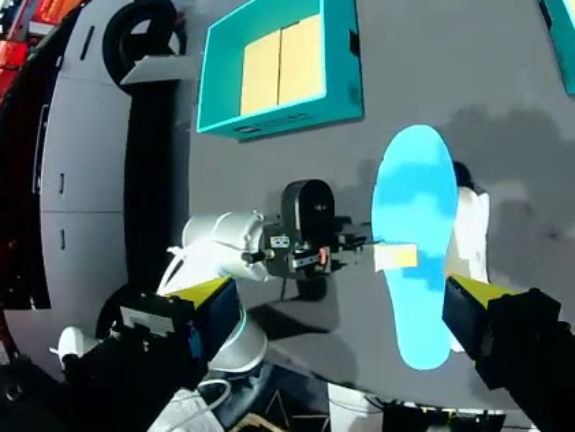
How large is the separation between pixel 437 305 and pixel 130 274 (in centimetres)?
260.3

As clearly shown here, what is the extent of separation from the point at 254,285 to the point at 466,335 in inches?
27.98

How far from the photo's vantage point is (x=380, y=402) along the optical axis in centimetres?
78.6

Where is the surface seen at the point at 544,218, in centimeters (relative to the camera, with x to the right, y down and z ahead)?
(40.5, 1.9, 33.0)

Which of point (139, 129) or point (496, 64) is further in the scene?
point (139, 129)

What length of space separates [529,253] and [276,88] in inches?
25.70

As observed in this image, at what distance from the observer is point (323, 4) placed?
0.41 m

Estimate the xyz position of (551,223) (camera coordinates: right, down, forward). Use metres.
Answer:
(0.416, 0.029, 0.323)

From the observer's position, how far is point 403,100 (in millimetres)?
473

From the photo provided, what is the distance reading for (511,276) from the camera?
0.37 metres

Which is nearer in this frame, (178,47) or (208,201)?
(208,201)

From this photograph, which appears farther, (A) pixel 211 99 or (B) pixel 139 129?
(B) pixel 139 129

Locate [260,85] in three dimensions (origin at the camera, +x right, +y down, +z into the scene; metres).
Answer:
(-0.080, -0.334, 0.699)

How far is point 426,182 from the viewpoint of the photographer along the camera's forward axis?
251 millimetres

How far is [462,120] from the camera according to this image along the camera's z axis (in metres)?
0.41

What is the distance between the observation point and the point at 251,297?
78.0cm

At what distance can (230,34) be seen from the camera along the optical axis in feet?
2.20

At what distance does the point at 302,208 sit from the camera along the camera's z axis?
0.31m

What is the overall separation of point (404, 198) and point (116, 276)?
2.56 m

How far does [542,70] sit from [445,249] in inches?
15.25

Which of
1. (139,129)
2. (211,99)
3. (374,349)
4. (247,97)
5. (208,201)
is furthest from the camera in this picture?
(139,129)

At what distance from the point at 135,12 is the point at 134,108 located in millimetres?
972

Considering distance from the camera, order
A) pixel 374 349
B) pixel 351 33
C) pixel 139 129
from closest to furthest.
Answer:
pixel 351 33
pixel 374 349
pixel 139 129
